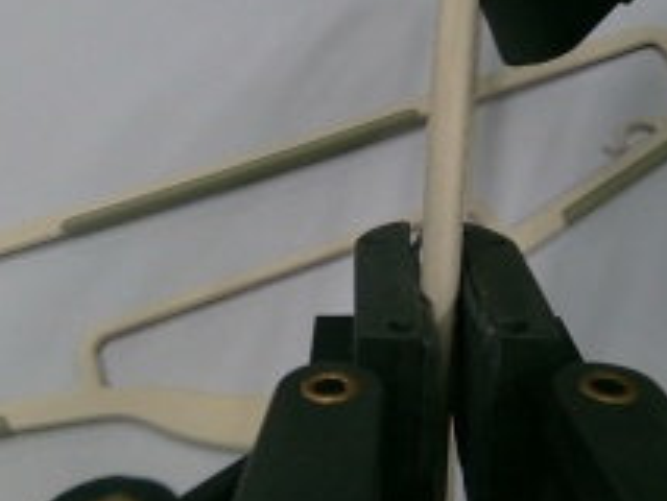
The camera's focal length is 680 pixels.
Between the surface at (186, 480) and the surface at (424, 443), how far is it? 14.3 centimetres
Give me the range from the camera to the surface at (624, 195). 26.1 centimetres
What's the z-distance of the surface at (261, 264) from the camera? 25.1 centimetres
